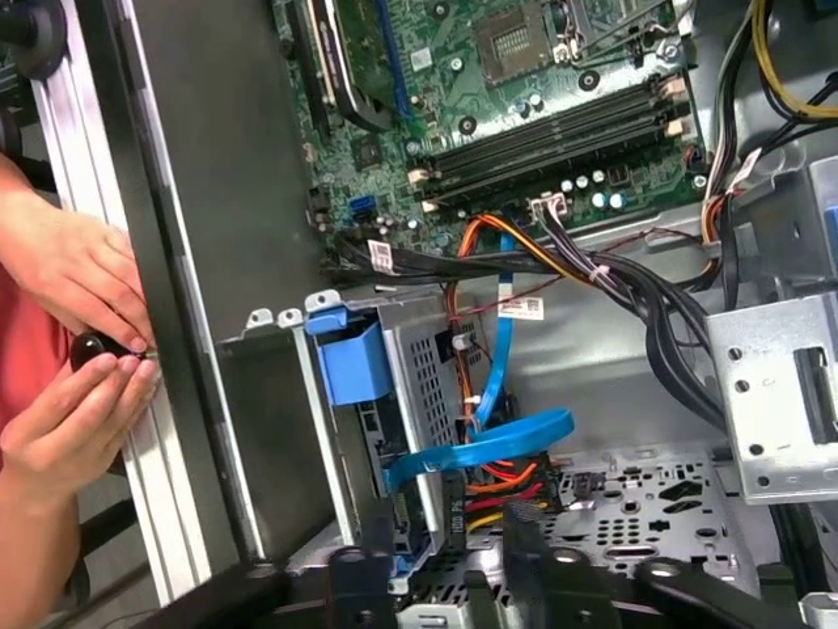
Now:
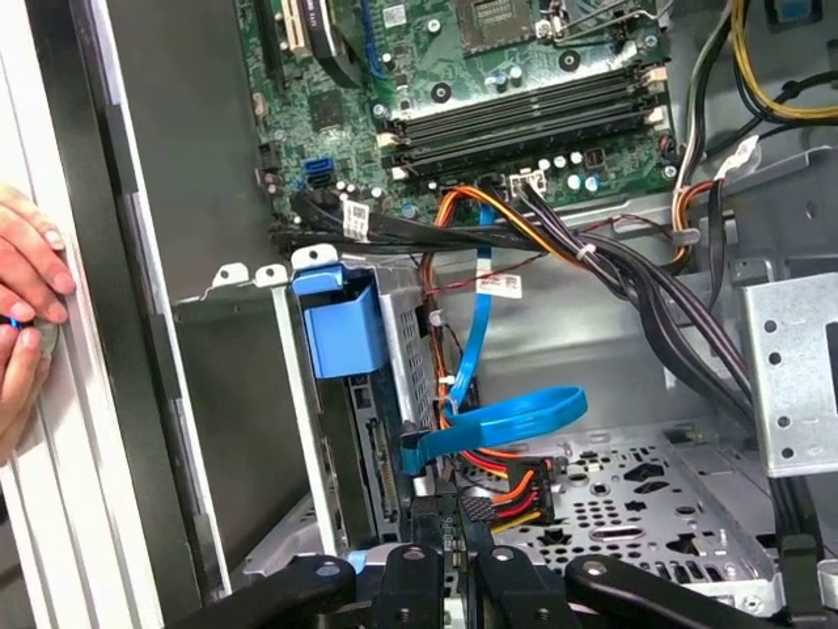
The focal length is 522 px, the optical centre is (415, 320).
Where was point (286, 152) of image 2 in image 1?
[334, 193]
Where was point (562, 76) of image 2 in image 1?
[582, 97]
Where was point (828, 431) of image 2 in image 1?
[807, 460]
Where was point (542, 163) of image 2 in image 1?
[565, 184]
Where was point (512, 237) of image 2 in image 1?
[529, 262]
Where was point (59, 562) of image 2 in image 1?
[175, 553]
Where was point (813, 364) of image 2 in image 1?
[784, 392]
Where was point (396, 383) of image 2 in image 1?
[401, 408]
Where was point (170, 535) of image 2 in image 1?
[221, 536]
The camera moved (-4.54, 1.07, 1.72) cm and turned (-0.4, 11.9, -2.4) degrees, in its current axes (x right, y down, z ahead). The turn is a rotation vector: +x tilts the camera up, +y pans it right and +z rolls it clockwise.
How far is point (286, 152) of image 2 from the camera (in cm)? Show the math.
Same point in image 1: (334, 193)
Lens distortion: small
Corrected for the turn = (334, 193) rotated by (0.4, -11.9, 2.4) degrees = (223, 176)
Disparity in x = 223 - 286 = -63 px
Pixels from centre = 223 - 415 = -192 px
Depth = (focal length * move right - pixels from centre * move ahead) / disparity = (522 * (-4.54) - (-192) * 1.72) / (-63) = (-2369.88 - (-330.24)) / (-63) = -2039.64 / (-63) = 32.4 cm
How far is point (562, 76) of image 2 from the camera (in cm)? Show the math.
Same point in image 1: (582, 97)
Lens distortion: small
Corrected for the turn = (582, 97) rotated by (0.4, -11.9, 2.4) degrees = (477, 107)
Disparity in x = 477 - 562 = -85 px
Pixels from centre = 477 - 415 = 62 px
Depth = (focal length * move right - pixels from centre * move ahead) / disparity = (522 * (-4.54) - 62 * 1.72) / (-85) = (-2369.88 - 106.64) / (-85) = -2476.52 / (-85) = 29.1 cm
